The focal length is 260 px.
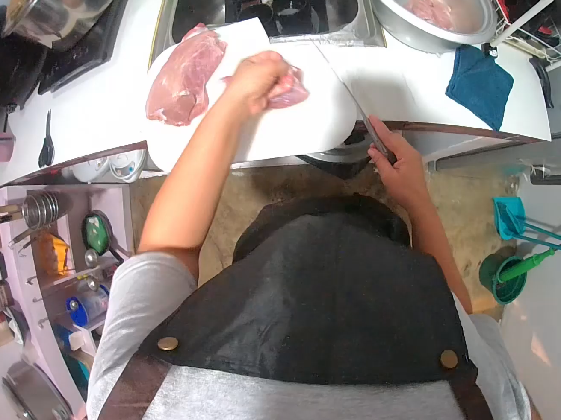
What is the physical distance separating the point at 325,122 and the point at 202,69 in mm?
226

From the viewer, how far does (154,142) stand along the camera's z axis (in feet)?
1.476

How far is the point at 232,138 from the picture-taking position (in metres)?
0.307

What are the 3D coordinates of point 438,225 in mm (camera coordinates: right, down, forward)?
(207, 20, 300)

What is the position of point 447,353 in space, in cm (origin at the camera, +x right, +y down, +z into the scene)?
(12.0, 10.3, 13.9)

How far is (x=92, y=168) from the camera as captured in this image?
0.966 m

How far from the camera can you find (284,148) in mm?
406

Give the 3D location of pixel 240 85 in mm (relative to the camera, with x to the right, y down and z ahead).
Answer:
(-48, -147, 282)

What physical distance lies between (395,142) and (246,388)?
0.331 metres

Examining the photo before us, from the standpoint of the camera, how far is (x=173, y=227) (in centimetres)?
28.6

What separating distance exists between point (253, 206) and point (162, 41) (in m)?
0.968

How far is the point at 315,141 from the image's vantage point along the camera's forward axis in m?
0.400

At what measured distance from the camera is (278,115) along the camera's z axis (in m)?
0.402

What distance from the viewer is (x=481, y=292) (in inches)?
46.93

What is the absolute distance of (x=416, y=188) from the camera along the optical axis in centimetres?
31.2

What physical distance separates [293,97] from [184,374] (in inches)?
13.66
